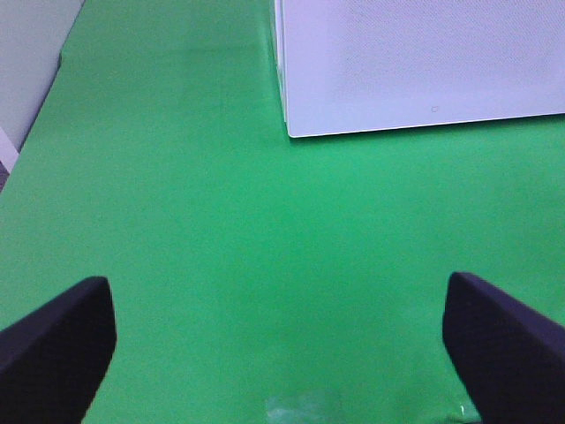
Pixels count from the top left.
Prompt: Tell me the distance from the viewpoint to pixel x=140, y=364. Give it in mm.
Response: About 379 millimeters.

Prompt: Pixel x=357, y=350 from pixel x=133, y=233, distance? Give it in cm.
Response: 26.4 centimeters or so.

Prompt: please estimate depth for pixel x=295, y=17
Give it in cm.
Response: It's roughly 43.3 centimeters from the lens.

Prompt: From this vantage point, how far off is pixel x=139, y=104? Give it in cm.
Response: It's roughly 63.7 centimeters from the lens.

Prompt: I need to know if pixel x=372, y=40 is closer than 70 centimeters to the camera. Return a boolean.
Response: true

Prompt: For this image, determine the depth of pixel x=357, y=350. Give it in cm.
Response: Depth: 37.7 centimeters.

